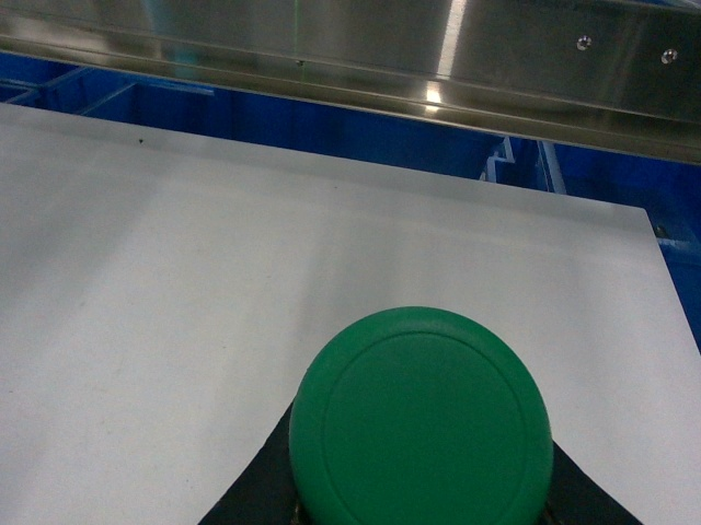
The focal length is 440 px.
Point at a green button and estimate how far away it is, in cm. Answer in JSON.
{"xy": [422, 422], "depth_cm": 6.4}
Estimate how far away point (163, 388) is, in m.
0.28
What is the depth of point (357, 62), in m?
0.33
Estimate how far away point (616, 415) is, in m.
0.29
